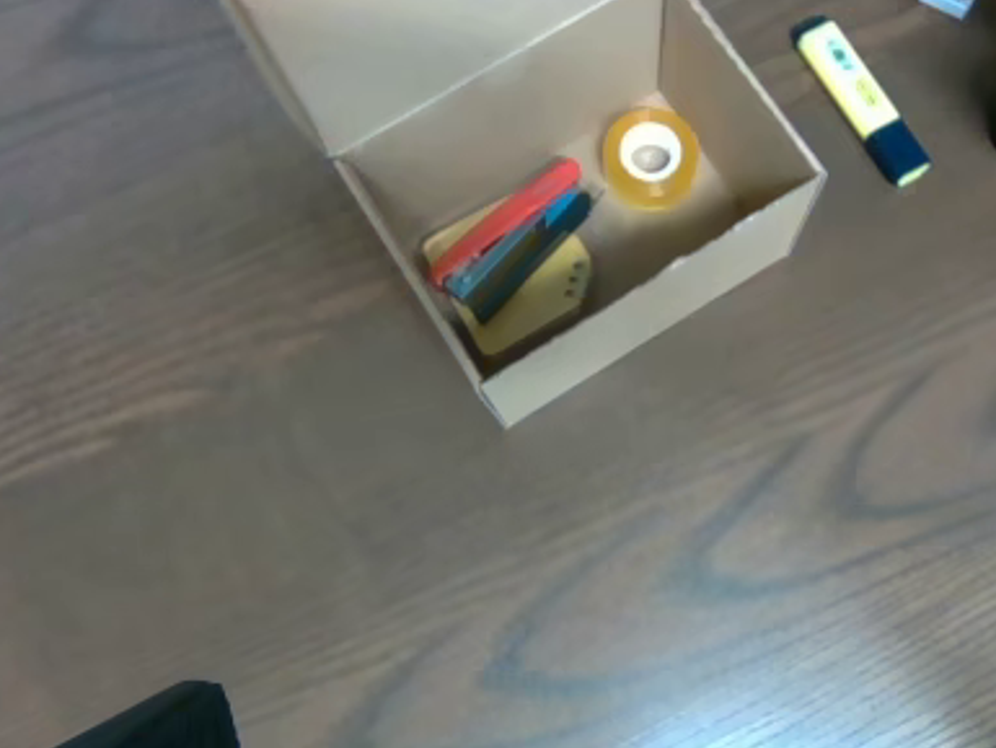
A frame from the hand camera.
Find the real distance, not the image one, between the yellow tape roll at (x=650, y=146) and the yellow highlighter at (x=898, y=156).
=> Roughly 14.3 cm.
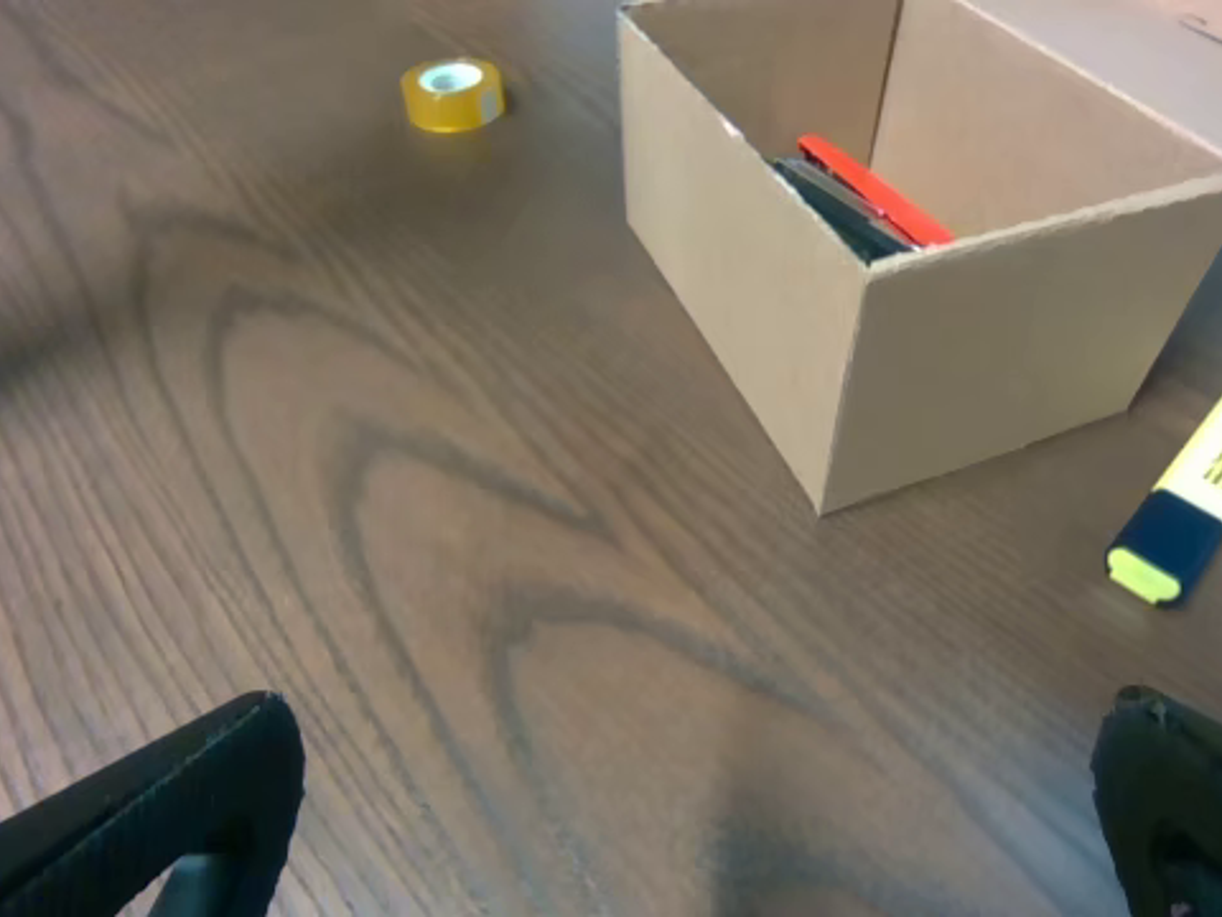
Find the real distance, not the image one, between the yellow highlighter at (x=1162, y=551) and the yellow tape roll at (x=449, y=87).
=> Roughly 41.2 cm.
